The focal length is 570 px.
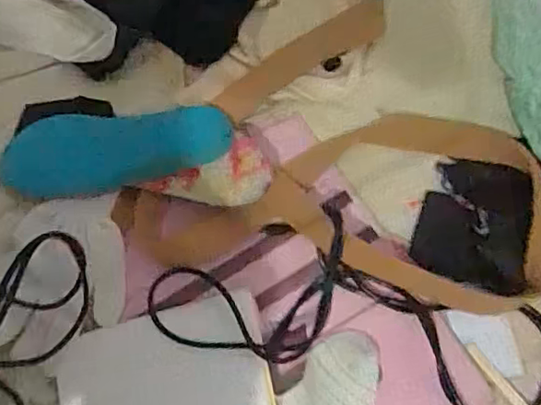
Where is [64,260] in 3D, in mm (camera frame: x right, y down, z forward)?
(-205, 57, 568)

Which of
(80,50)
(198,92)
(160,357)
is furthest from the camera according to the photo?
(198,92)

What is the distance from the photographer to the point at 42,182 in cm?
56.2

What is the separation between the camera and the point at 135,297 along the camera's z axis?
1.759 ft

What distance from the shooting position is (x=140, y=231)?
0.55m

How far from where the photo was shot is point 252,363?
502 millimetres

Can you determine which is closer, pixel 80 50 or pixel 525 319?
pixel 80 50

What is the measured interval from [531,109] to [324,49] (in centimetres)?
20.1

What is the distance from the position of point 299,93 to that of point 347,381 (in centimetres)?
28.0

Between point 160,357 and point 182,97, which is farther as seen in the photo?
point 182,97

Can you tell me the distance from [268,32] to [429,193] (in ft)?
0.75

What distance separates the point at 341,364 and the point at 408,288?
9.4 cm

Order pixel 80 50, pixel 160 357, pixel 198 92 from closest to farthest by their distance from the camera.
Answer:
1. pixel 80 50
2. pixel 160 357
3. pixel 198 92

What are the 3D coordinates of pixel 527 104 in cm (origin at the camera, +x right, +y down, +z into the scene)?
(23.4, -8.9, 52.6)

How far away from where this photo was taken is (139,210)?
546 mm

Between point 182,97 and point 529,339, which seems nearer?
point 529,339

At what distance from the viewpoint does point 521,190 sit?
55.1 cm

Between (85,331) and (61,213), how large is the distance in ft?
0.38

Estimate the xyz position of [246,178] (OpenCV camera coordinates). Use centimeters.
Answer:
(-2.2, -2.2, 52.7)

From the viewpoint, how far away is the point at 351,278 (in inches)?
21.15

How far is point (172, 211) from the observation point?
0.55 meters

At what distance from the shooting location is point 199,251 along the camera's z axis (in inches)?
21.65

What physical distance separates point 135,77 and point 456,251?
373 mm
